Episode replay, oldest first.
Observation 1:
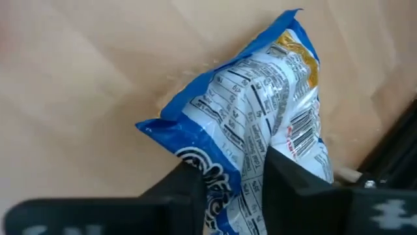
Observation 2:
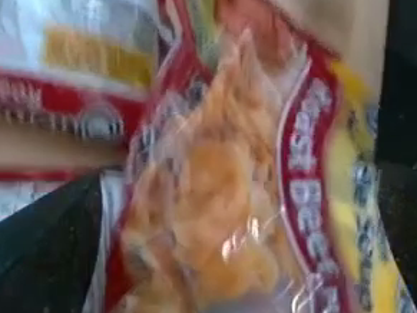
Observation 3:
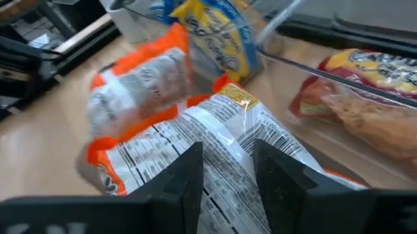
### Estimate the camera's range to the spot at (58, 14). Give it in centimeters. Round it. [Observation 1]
9 centimetres.

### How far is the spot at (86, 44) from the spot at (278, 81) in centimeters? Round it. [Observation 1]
9 centimetres.

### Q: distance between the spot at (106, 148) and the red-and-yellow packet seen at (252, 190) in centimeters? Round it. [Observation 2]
6 centimetres.

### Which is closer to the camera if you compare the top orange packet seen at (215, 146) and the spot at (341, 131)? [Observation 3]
The top orange packet seen at (215, 146).

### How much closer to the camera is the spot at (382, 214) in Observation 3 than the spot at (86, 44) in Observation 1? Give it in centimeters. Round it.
6 centimetres.

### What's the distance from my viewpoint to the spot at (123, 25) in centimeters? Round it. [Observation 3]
43 centimetres.

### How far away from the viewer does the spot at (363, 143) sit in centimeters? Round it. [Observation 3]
19 centimetres.

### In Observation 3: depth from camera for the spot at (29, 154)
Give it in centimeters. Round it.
35 centimetres.

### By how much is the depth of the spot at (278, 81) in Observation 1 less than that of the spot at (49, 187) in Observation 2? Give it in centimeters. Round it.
4 centimetres.

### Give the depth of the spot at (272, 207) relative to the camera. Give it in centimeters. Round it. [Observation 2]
13 centimetres.

